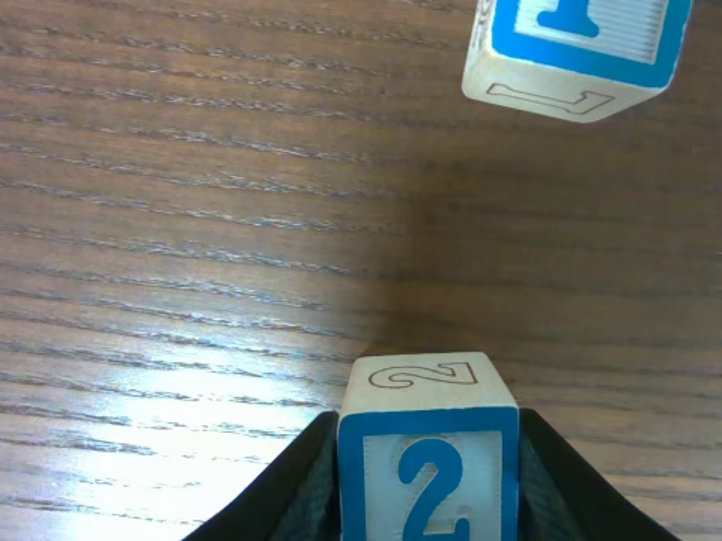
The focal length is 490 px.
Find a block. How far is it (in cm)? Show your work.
Position in the image: (429, 429)
Opposite edges: (337, 447), (518, 447)
Size in pixels = 518 - 337 = 181 px
Physical size ≈ 2.9 cm
Distance = focal length × physical size / size in pixels = 490 × 2.9 / 181 = 7.9 cm
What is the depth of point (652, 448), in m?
0.12
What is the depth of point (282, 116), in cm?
10.2
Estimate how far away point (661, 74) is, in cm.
7.6
